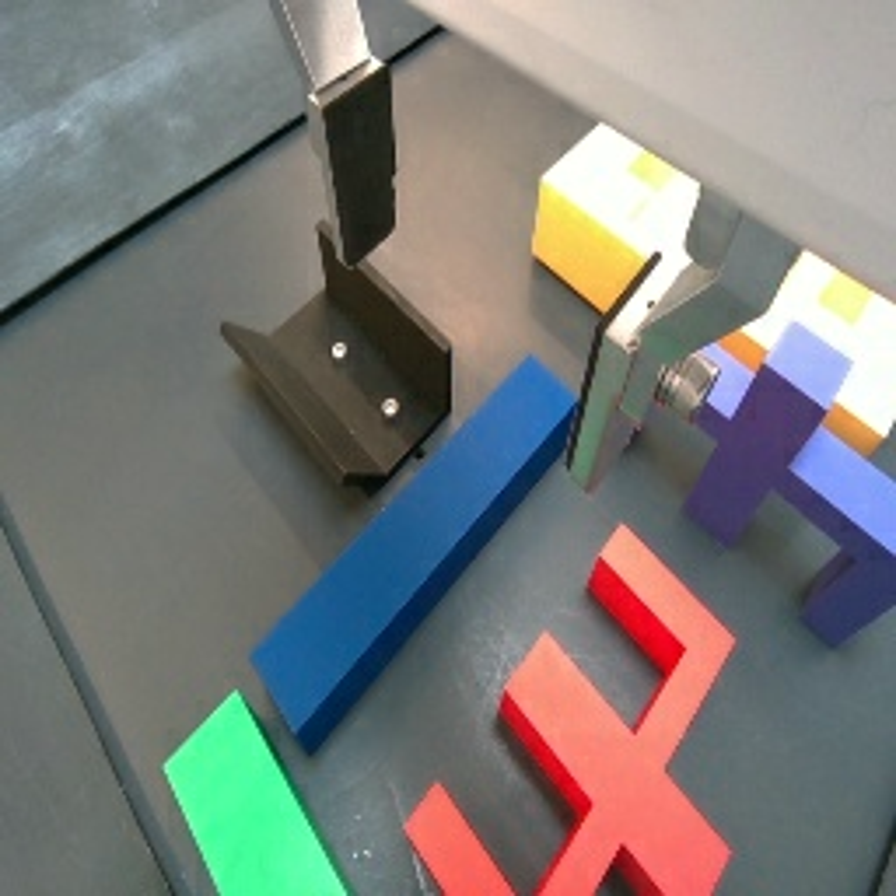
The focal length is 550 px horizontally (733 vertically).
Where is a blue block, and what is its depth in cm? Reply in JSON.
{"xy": [316, 663], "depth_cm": 25.2}
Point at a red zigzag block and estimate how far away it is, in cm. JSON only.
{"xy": [631, 817], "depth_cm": 23.1}
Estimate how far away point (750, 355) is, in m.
0.327
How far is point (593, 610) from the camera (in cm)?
30.2
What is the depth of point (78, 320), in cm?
39.2
